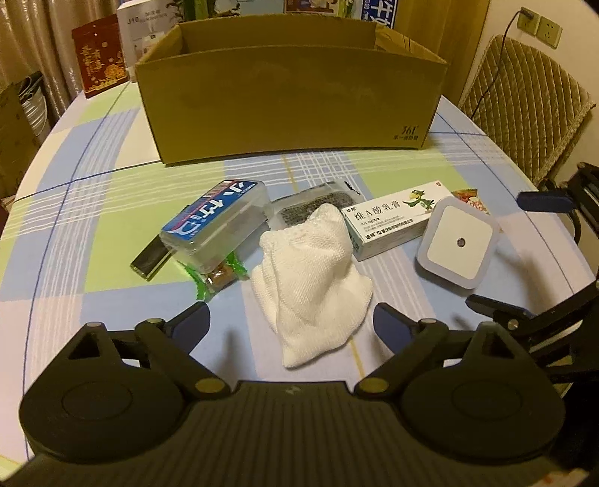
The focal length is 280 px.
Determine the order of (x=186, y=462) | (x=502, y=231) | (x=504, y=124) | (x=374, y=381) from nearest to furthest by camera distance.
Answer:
(x=186, y=462)
(x=374, y=381)
(x=502, y=231)
(x=504, y=124)

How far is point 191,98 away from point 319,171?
0.505ft

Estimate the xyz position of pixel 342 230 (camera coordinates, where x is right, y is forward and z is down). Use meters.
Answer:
(0.033, 0.185, -0.005)

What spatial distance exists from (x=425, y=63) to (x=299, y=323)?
0.917ft

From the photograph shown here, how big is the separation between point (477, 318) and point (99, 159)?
1.535 feet

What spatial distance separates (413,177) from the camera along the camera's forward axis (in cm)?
29.9

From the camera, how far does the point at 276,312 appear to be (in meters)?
0.17

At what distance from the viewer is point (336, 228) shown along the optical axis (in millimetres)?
183

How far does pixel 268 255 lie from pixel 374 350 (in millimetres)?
100

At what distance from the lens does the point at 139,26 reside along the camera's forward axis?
358 mm

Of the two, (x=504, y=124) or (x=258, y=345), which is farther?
(x=504, y=124)

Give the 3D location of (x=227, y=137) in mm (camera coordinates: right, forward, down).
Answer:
(-69, 280, -107)

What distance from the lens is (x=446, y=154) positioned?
335 mm

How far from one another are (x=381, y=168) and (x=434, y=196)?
81 millimetres

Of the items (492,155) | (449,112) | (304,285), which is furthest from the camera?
(449,112)

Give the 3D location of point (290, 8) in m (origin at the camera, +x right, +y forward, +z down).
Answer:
(-0.004, 0.453, -0.492)

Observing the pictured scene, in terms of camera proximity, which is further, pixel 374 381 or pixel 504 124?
pixel 504 124

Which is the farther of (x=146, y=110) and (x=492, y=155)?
(x=492, y=155)

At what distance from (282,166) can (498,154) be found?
36.2 cm

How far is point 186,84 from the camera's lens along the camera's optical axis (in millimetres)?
219

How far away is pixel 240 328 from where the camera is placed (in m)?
0.19

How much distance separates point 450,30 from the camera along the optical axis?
0.61 m

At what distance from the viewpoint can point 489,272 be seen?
22.3 centimetres
